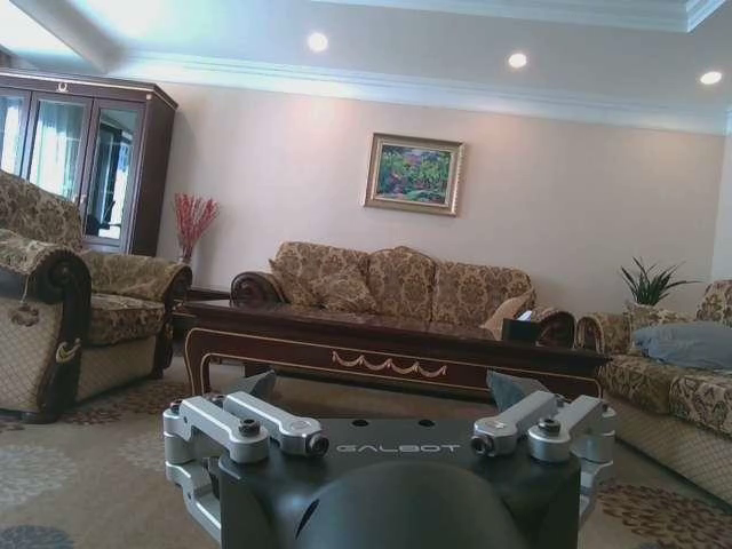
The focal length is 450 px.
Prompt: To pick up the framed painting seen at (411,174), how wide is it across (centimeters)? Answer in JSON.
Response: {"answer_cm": 78.6}

